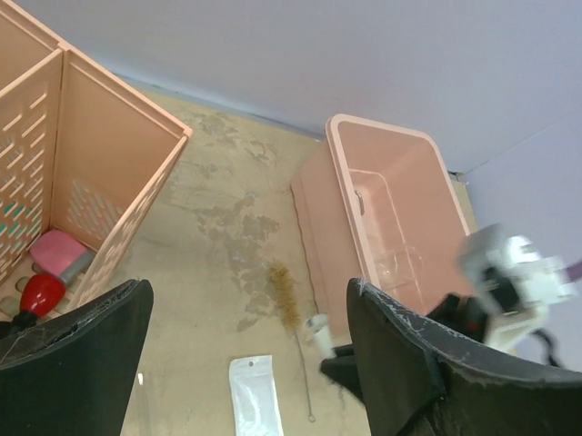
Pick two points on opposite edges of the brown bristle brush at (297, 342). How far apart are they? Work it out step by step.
Physical size ~ 17.1 cm
Endpoints: (277, 261), (309, 388)
Size in pixels = sqrt((309 - 277)**2 + (388 - 261)**2) = 131 px
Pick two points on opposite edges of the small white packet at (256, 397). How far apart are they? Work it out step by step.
Physical size ~ 5.5 cm
Endpoints: (232, 400), (276, 395)
Size in pixels = sqrt((276 - 232)**2 + (400 - 395)**2) = 44 px
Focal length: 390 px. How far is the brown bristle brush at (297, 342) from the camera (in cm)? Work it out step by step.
Depth = focal length * physical size / size in pixels = 390 * 17.1 / 131 = 50.9 cm
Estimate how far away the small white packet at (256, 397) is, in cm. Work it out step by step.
Depth = focal length * physical size / size in pixels = 390 * 5.5 / 44 = 48.8 cm
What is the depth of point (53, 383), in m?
0.080
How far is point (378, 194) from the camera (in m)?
0.681
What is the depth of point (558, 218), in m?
0.722
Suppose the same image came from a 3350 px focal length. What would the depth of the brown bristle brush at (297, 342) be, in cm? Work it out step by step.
Depth = focal length * physical size / size in pixels = 3350 * 17.1 / 131 = 437.3 cm
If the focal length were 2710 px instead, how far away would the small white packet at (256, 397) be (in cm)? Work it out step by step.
Depth = focal length * physical size / size in pixels = 2710 * 5.5 / 44 = 338.8 cm
